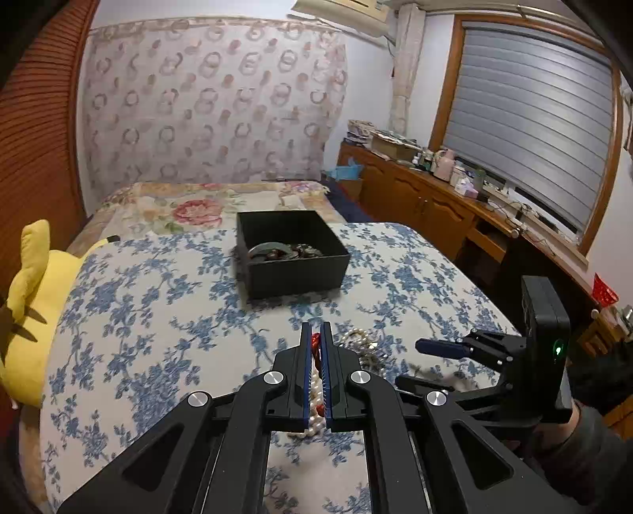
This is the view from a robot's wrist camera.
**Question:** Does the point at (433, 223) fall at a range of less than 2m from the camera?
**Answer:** Yes

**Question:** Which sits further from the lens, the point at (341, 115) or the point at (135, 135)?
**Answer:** The point at (341, 115)

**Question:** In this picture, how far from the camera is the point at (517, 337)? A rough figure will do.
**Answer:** About 0.2m

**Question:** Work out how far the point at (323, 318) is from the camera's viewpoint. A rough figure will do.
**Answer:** About 0.3m

